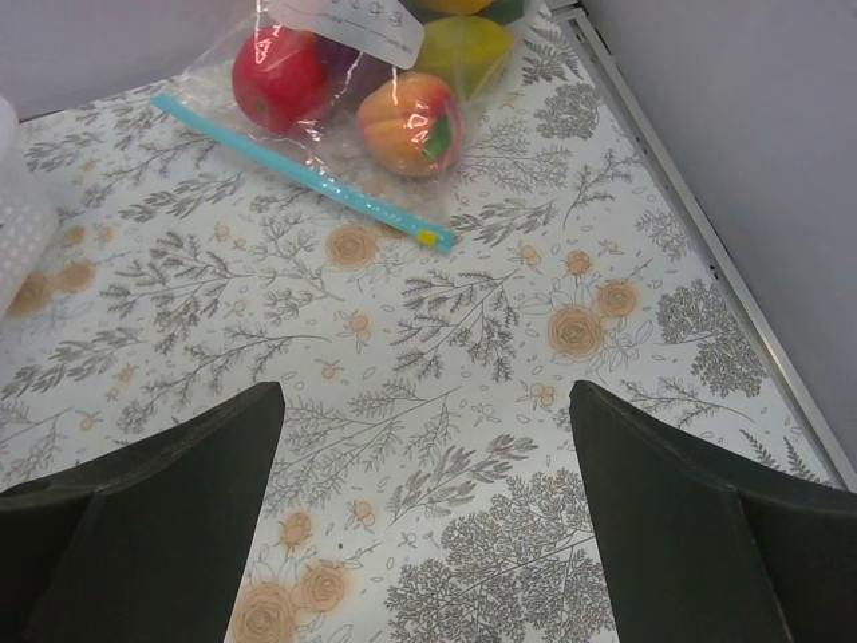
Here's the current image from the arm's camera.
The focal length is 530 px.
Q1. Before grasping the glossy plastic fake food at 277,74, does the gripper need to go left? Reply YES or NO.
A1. YES

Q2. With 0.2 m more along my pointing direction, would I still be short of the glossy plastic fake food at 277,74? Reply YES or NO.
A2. YES

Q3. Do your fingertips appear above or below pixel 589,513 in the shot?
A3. above

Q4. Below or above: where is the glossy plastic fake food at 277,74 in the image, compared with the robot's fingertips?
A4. above

